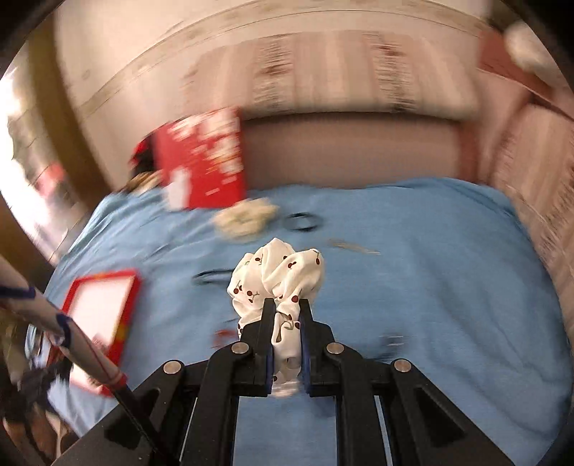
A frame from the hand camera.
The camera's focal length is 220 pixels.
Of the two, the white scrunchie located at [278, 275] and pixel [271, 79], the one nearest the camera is the white scrunchie located at [278, 275].
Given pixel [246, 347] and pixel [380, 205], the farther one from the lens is pixel [380, 205].
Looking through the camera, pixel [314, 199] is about 18.7 in away.
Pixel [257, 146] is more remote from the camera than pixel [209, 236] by 2.6 in.
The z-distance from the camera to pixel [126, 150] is 34.9 in.
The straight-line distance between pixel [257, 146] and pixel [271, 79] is 7.0 in.
